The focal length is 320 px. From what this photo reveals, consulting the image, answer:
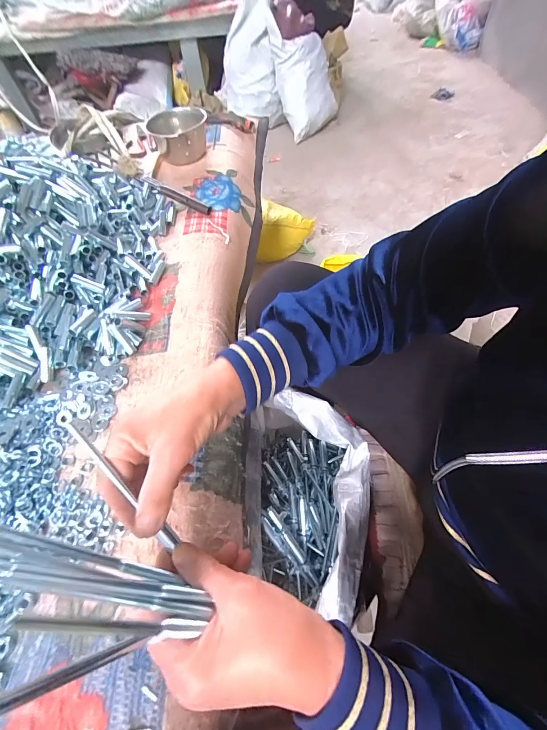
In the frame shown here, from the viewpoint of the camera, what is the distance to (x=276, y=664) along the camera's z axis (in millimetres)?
184

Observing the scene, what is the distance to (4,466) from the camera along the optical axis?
31.3cm

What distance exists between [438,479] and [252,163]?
71.9cm

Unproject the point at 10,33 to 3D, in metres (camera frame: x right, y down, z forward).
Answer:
(-1.357, -1.708, 1.671)

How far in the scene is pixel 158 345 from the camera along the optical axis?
1.331 ft

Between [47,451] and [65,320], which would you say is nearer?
[47,451]

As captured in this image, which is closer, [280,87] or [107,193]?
[107,193]

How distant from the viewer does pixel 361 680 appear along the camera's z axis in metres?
0.18

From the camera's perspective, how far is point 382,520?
1.484ft

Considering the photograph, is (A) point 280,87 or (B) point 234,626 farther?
(A) point 280,87

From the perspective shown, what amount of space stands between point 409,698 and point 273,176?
6.274ft

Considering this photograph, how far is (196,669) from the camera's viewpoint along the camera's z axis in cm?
17.7

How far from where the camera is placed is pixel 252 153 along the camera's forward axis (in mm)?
749

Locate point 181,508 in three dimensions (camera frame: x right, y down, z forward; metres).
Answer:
(-0.083, 0.130, 0.294)

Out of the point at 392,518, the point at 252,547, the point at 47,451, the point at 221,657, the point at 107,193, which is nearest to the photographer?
the point at 221,657

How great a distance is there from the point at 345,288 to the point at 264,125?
2.497 ft

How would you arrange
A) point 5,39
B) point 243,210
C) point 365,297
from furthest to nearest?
1. point 5,39
2. point 243,210
3. point 365,297

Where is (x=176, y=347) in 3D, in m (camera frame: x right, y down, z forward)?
(-0.120, -0.022, 0.398)

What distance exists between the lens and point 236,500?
13.63 inches

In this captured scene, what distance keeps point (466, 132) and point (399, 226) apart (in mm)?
893

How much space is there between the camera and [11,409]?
1.191 ft

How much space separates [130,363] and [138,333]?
4.0 centimetres

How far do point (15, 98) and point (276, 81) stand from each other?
158.8cm
